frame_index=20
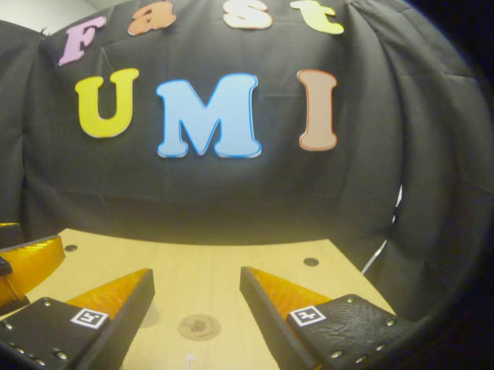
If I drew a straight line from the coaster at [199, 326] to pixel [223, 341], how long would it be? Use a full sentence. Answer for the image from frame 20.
The distance separating the coaster at [199, 326] and pixel [223, 341] is roughly 5.4cm.

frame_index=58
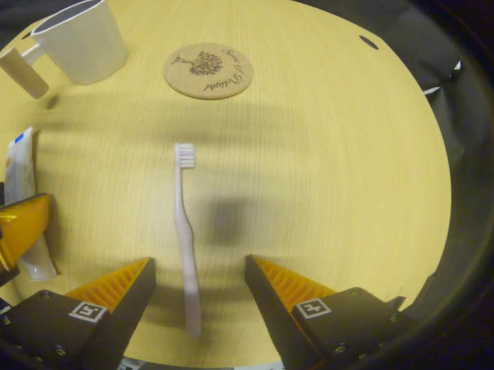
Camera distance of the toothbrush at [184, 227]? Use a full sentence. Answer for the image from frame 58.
The toothbrush at [184, 227] appears at a camera distance of 15.1cm.

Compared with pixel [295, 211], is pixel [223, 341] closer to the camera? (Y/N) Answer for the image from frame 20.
Y.

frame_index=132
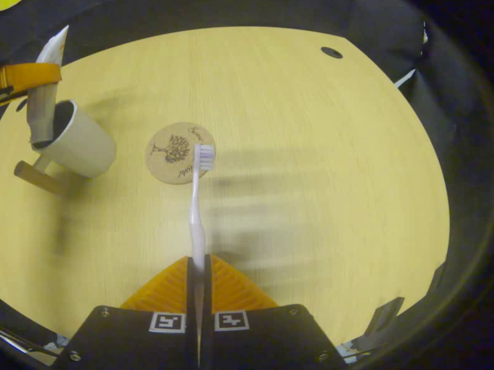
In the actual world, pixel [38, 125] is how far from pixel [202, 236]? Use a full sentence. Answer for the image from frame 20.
Going straight from pixel [38, 125] to pixel [202, 236] covers 74.5cm.

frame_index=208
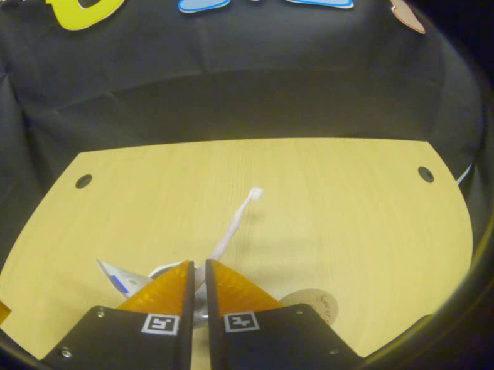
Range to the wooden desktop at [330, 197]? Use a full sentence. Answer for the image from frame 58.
In camera coordinates, the wooden desktop at [330, 197] has a depth of 18.0cm.

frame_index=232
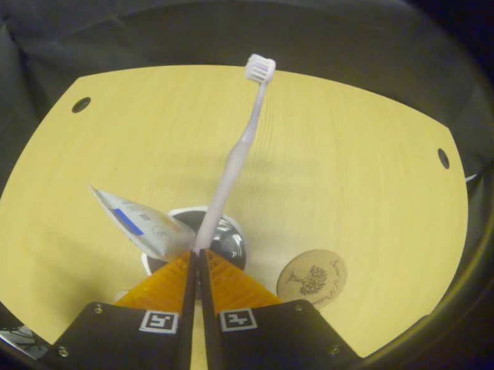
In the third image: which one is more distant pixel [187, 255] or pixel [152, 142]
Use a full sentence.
In terms of distance to the camera, between pixel [187, 255] and pixel [152, 142] the larger belongs to pixel [152, 142].

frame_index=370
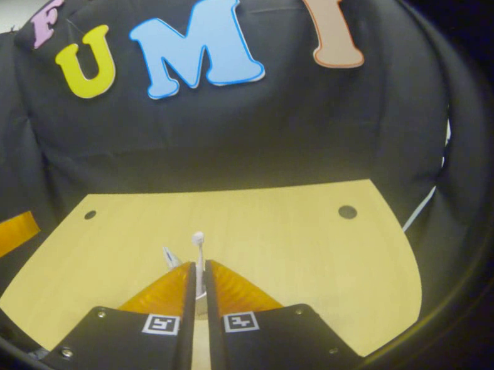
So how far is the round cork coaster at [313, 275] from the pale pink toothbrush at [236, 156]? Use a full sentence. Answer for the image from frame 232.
Measured point to point, the round cork coaster at [313, 275] and the pale pink toothbrush at [236, 156] are 16.7cm apart.

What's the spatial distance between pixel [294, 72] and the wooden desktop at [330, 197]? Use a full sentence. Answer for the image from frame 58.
The distance from pixel [294, 72] to the wooden desktop at [330, 197] is 15.8cm.

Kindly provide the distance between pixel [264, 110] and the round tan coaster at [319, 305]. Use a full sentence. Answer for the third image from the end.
The 3D distance between pixel [264, 110] and the round tan coaster at [319, 305] comes to 42.6cm.

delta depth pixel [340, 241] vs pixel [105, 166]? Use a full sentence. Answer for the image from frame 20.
Pixel [340, 241] is farther from the camera than pixel [105, 166] by 16.9cm.

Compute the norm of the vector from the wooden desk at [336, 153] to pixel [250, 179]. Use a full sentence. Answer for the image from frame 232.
The distance of the wooden desk at [336, 153] from pixel [250, 179] is about 13.7cm.

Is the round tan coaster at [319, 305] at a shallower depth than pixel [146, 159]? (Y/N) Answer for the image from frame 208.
Y.

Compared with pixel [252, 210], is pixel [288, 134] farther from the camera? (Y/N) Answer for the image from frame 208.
Y.

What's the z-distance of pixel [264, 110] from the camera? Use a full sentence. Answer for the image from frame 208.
The camera sees pixel [264, 110] at a depth of 44.4cm.

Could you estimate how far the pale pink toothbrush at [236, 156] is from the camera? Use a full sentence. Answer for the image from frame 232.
The pale pink toothbrush at [236, 156] has a depth from the camera of 15.8cm.

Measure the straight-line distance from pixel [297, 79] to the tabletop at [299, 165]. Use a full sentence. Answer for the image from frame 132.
The Euclidean distance from pixel [297, 79] to the tabletop at [299, 165] measures 18.8cm.

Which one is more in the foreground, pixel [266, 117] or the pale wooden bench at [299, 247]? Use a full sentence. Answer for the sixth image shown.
For pixel [266, 117] versus the pale wooden bench at [299, 247], closer to the camera is the pale wooden bench at [299, 247].

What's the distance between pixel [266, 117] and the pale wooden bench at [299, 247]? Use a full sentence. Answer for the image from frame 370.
distance from pixel [266, 117] to the pale wooden bench at [299, 247] is roughly 36.3cm

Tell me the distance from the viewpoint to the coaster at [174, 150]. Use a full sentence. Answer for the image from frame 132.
The scene depth at the coaster at [174, 150] is 24.3cm.

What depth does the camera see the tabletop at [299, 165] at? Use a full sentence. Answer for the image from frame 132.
The camera sees the tabletop at [299, 165] at a depth of 24.5cm.

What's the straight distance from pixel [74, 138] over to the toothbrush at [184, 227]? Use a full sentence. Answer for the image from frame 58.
As the crow flies, pixel [74, 138] to the toothbrush at [184, 227] is 14.9cm.

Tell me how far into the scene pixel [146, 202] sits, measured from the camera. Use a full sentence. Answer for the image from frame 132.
Pixel [146, 202] sits 21.8cm from the camera.

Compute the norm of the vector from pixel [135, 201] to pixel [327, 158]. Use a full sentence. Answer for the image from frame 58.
The straight-line distance between pixel [135, 201] and pixel [327, 158] is 17.7cm.

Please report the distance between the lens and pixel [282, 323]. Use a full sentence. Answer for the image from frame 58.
The depth of pixel [282, 323] is 8.2cm.

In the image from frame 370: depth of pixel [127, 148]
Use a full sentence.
From the look of it, pixel [127, 148] is 62.2cm from the camera.

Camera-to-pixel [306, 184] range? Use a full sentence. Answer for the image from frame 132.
From the look of it, pixel [306, 184] is 23.8cm from the camera.

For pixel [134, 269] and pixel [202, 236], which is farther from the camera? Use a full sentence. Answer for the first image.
Of pixel [134, 269] and pixel [202, 236], the one with the larger depth is pixel [202, 236].

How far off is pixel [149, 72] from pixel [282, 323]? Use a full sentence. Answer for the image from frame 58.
The segment joining pixel [282, 323] and pixel [149, 72] has a length of 26.4cm.

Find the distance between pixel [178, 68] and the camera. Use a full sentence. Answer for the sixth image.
Relative to the camera, pixel [178, 68] sits at a depth of 44.0cm.

